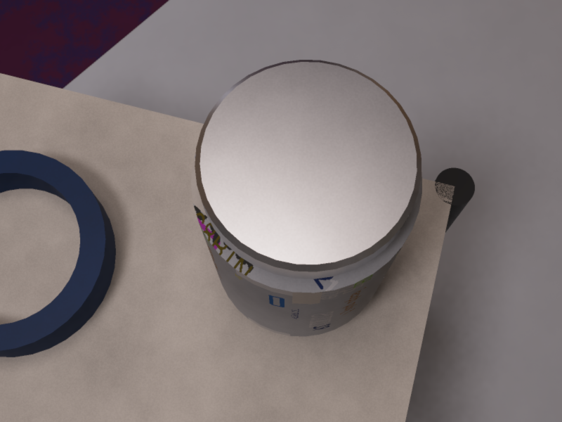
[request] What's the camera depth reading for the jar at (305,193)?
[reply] The z-distance from the camera to the jar at (305,193) is 255 mm.
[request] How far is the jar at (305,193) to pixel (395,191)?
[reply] Measured in 3D, the distance from the jar at (305,193) to pixel (395,191) is 31 mm.
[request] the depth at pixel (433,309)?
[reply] Pixel (433,309) has a depth from the camera of 656 mm.
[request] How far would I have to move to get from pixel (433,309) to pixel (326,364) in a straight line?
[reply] In the real scene, pixel (433,309) and pixel (326,364) are separated by 306 mm, point to point.
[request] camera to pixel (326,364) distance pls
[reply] From the viewpoint of this photo, pixel (326,364) is 371 mm away.
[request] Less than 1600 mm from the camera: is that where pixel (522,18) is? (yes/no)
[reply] yes
